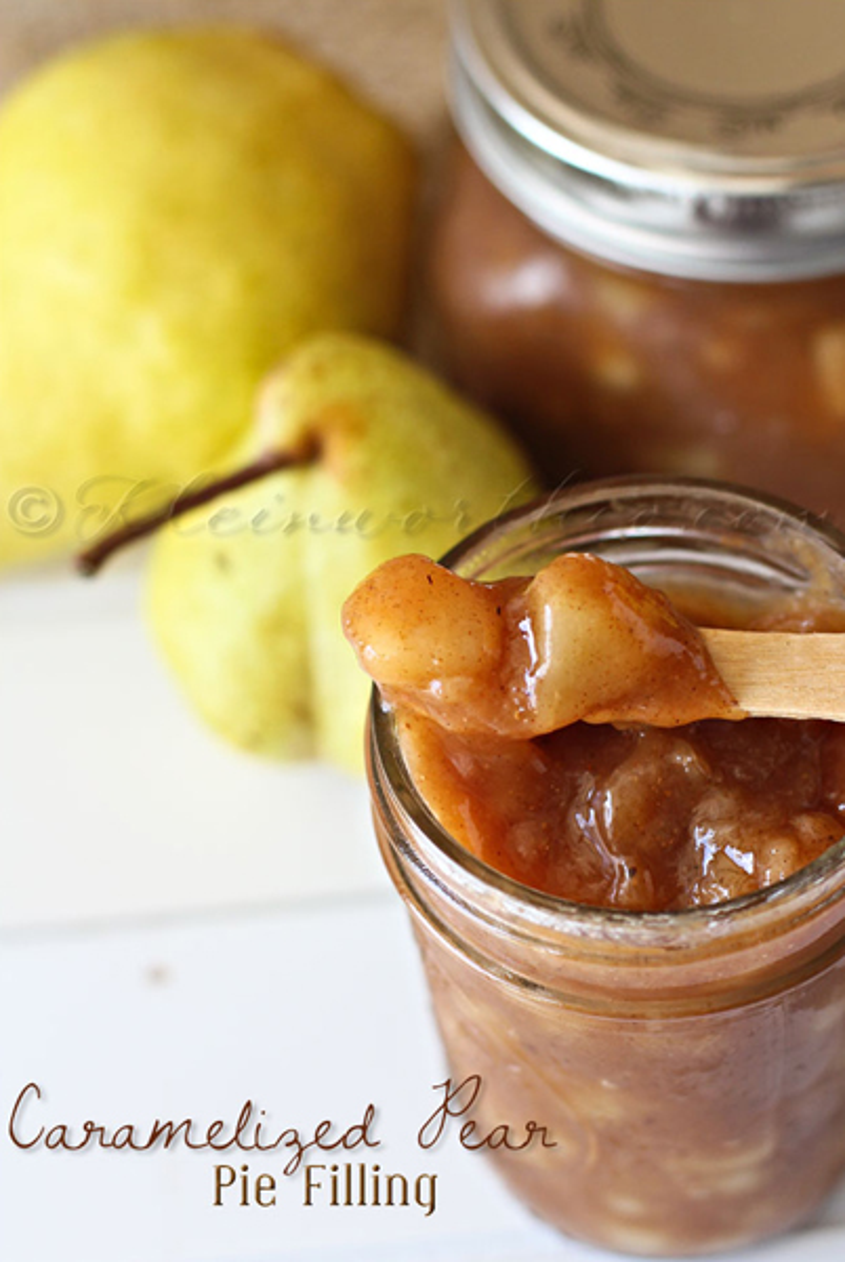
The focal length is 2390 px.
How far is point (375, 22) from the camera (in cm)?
44.6
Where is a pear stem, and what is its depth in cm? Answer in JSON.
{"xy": [190, 503], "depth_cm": 34.0}
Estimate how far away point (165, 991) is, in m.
0.352
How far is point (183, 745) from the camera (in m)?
0.378
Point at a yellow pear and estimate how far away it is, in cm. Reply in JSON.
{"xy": [318, 541], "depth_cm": 34.7}
